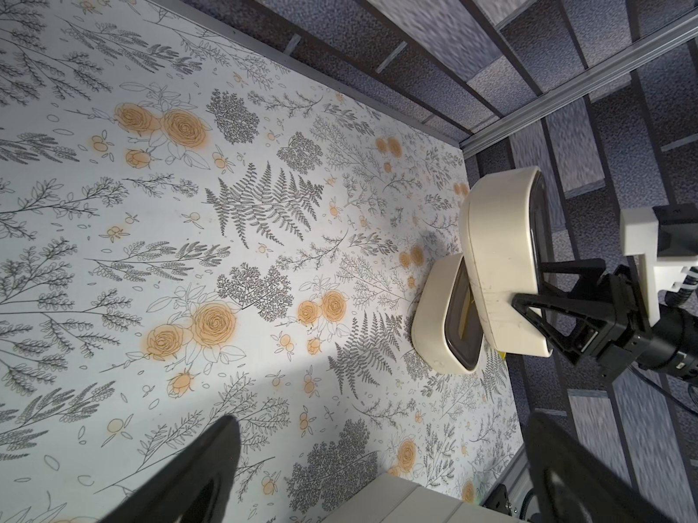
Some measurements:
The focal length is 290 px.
| measured depth of the cream box at (501, 253) | 0.278 meters |
| range to the spot at pixel (394, 169) | 0.553 meters |
| distance camera to the spot at pixel (68, 290) | 0.251 meters |
| dist the spot at pixel (394, 169) to the cream box at (501, 253) | 0.323 meters |
| 3D distance between the spot at pixel (502, 496) and the spot at pixel (696, 327) | 0.491 meters |
